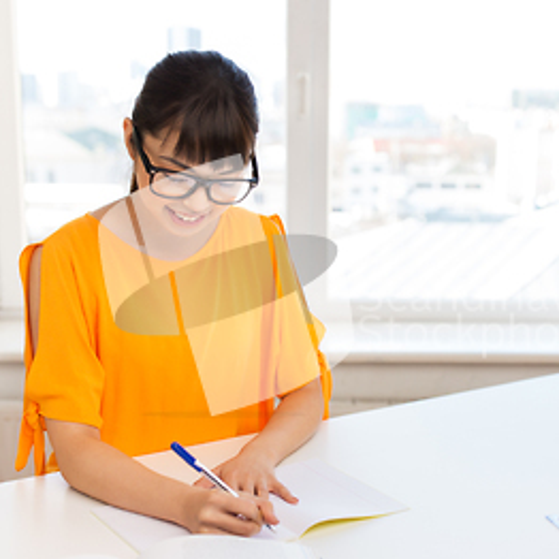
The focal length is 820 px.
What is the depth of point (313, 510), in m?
0.991
